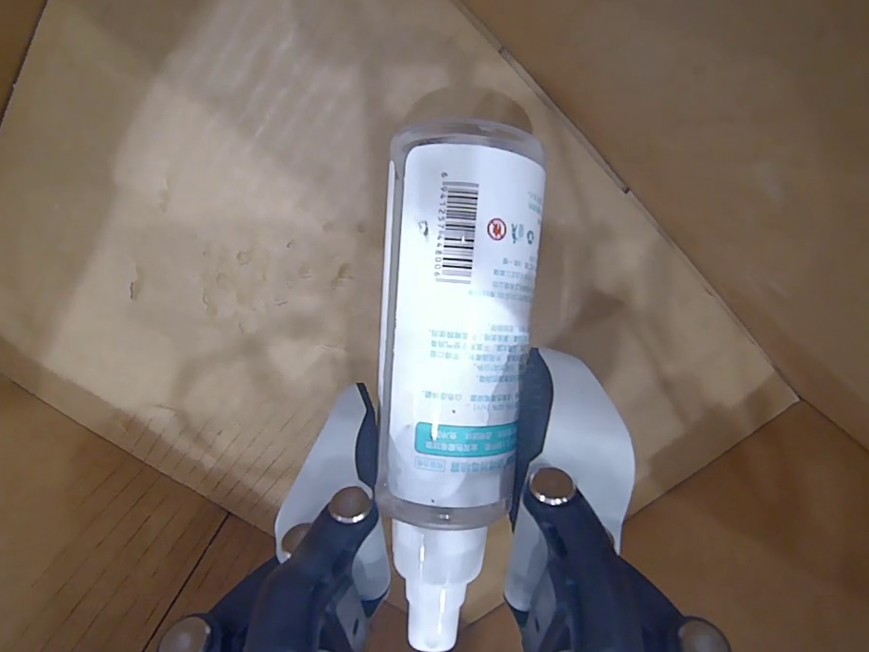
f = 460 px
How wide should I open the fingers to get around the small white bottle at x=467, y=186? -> 3.2 cm
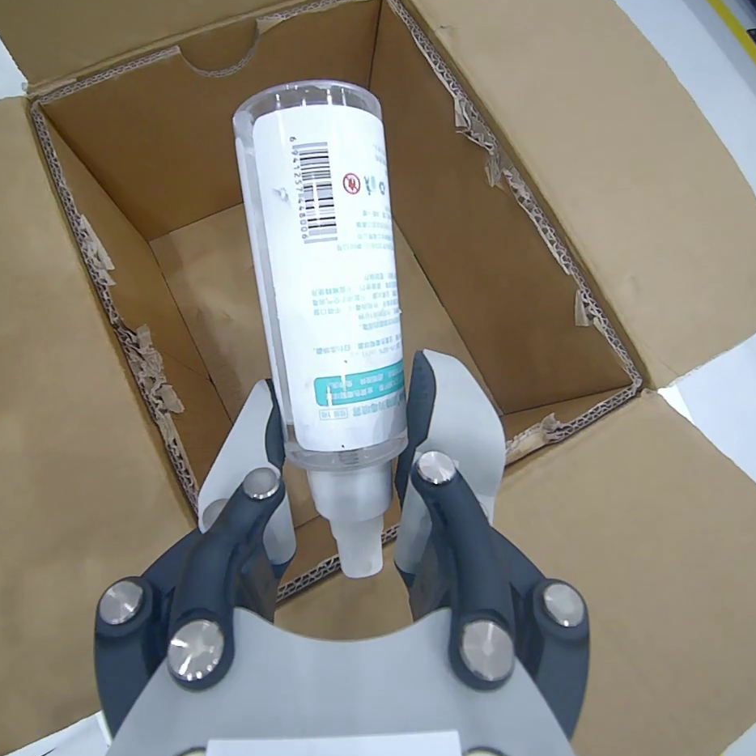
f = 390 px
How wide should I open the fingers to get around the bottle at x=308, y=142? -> 3.5 cm
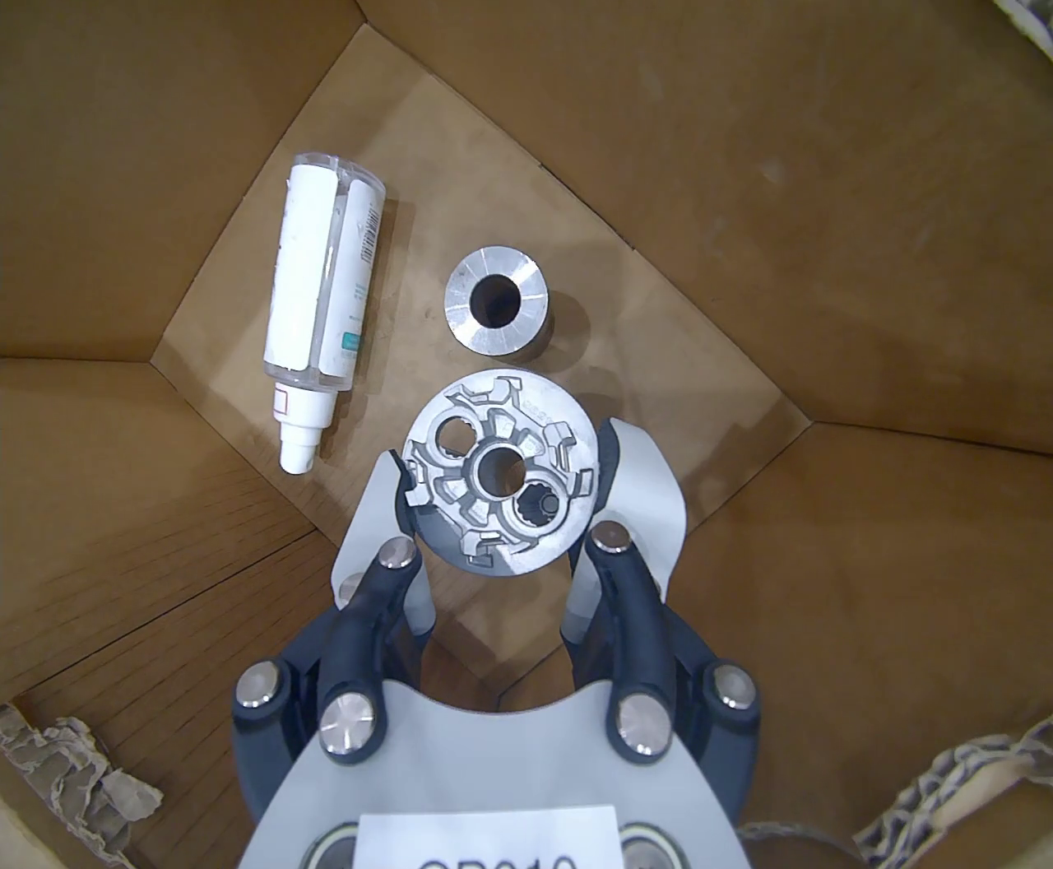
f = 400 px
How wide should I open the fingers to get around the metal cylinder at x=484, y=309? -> 3.9 cm
